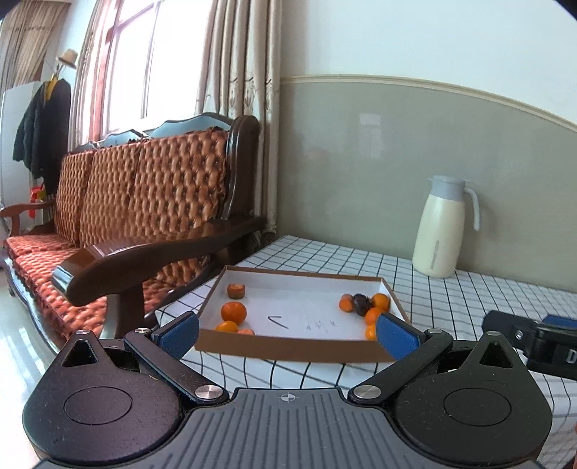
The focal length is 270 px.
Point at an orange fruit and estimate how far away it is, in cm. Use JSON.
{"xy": [233, 311], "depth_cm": 41.7}
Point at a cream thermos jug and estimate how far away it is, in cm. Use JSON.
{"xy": [439, 236], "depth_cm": 61.8}
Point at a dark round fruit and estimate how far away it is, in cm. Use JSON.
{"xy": [361, 303], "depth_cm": 46.4}
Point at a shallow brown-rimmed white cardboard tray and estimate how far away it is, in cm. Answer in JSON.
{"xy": [297, 321], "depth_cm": 45.3}
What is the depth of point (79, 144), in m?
1.325
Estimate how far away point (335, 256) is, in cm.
76.4
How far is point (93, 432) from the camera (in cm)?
3.6
